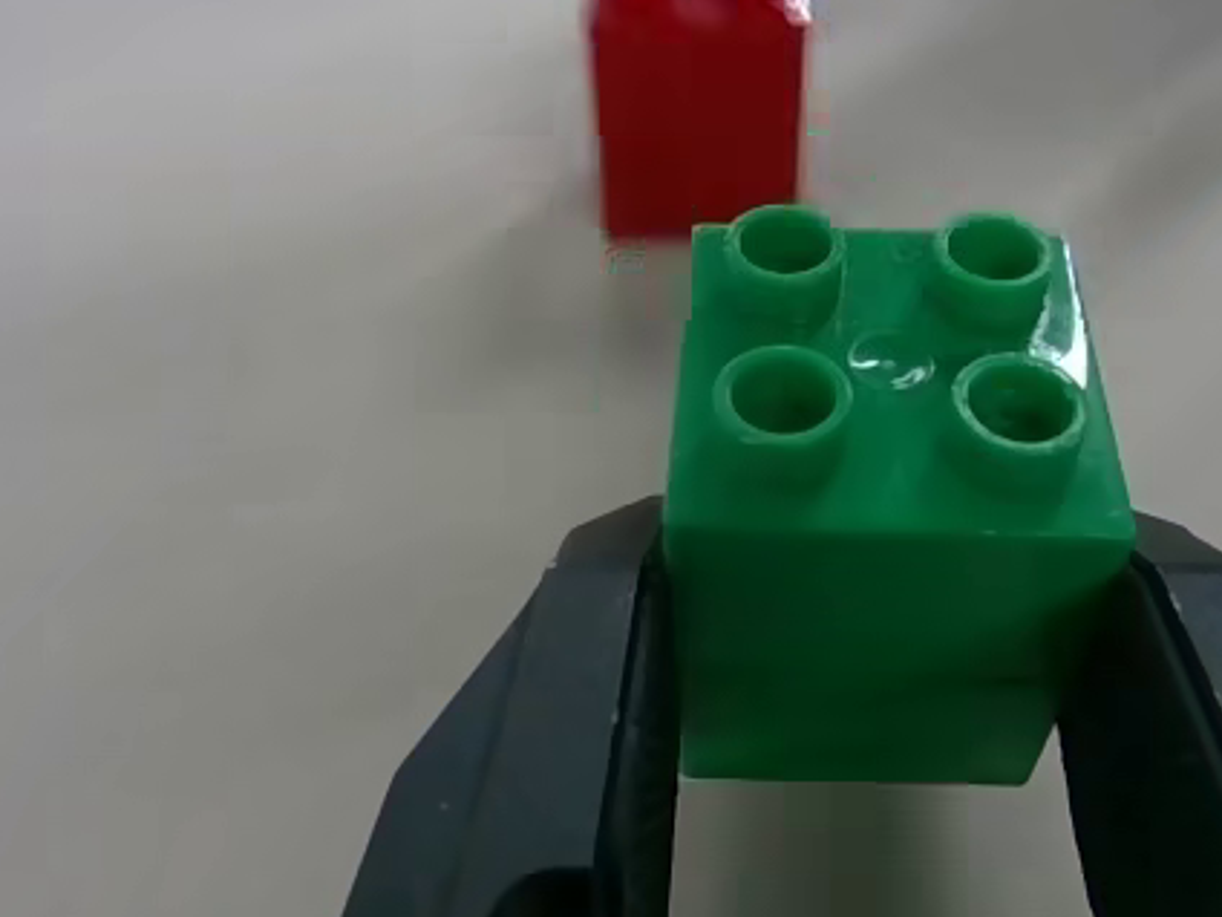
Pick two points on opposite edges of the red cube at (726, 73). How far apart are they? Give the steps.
Real size ≈ 3.0 cm
Opposite edges: (592, 73), (802, 73)
Size in the image = 802 - 592 = 210 px
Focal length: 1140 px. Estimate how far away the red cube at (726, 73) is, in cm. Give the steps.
Depth = focal length × real size / size in the image = 1140 × 3.0 / 210 = 16.3 cm
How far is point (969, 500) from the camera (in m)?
0.08
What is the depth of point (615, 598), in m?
0.08
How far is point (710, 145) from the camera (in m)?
0.17
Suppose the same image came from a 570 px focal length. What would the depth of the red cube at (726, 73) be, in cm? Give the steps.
Depth = focal length × real size / size in the image = 570 × 3.0 / 210 = 8.1 cm
